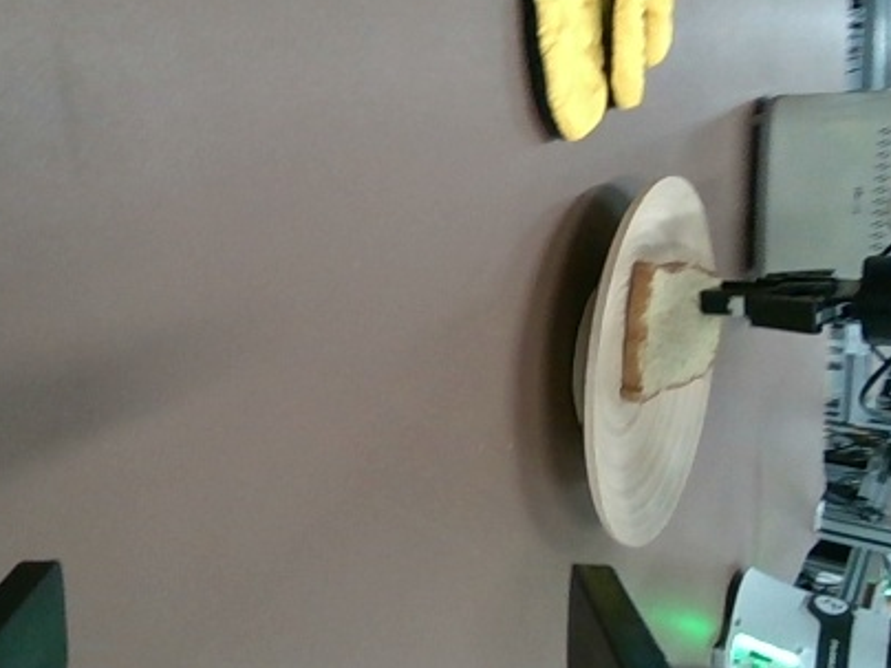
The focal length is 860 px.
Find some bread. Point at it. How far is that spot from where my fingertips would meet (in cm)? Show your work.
Where the fingertips would meet: pixel (317, 614), depth: about 16.4 cm
Bread: pixel (669, 338), depth: about 72.5 cm
Ahead = object depth - fingertip depth = 72.5 - 16.4 = 56.1 cm
Right of the fingertips: about 26.4 cm
Down from the fingertips: about -2.3 cm
Total distance = sqrt(ahead^2 + right^2 + down^2) = sqrt(56.1^2 + 26.4^2 + (-2.3)^2) = 62.0 cm
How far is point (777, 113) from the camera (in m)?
1.038
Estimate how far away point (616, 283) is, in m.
0.621
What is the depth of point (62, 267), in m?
0.298
